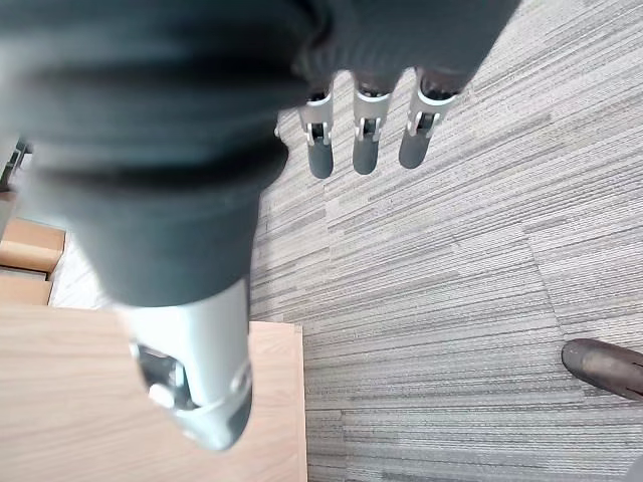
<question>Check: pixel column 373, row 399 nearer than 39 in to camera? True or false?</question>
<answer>true</answer>
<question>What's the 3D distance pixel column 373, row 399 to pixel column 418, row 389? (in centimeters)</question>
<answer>approximately 10.0 cm</answer>
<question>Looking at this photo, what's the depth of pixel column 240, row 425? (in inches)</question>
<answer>approximately 4.4 in</answer>
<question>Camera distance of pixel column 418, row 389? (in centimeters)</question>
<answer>approximately 60.7 cm</answer>
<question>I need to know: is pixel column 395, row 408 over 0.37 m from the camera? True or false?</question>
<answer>true</answer>
